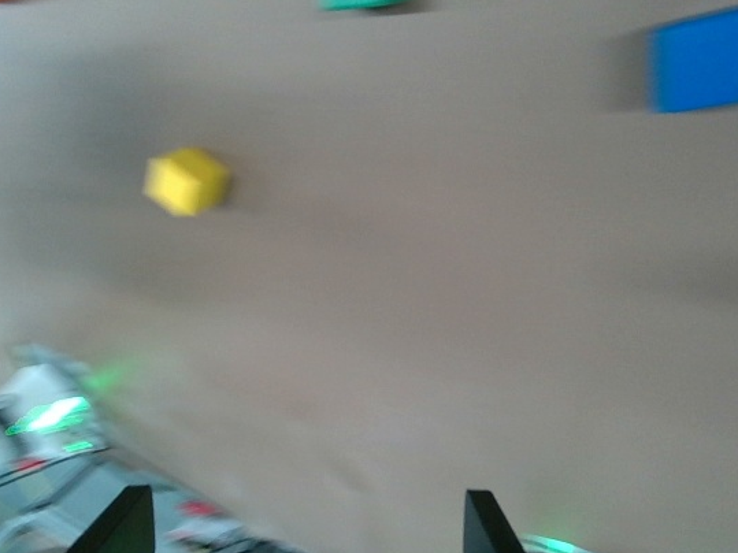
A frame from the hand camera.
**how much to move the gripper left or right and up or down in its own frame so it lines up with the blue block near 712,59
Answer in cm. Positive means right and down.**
[22.2, -18.7]

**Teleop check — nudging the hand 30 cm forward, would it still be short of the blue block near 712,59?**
no

